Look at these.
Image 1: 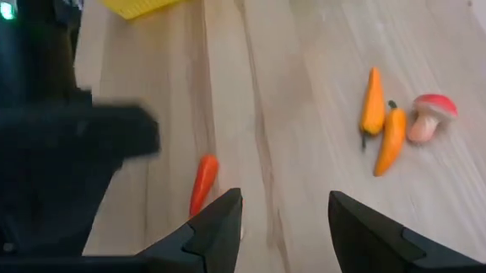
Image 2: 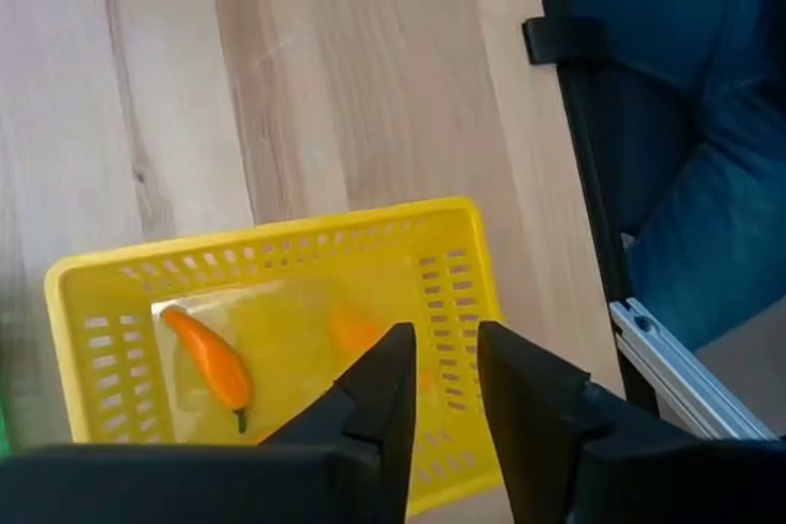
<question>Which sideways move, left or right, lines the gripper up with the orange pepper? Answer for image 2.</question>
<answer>left</answer>
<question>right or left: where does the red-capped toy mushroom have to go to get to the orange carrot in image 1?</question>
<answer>left</answer>
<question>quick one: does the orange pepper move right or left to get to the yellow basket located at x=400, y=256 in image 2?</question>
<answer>right</answer>
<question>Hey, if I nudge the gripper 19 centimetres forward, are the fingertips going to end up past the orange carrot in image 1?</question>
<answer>Yep.</answer>
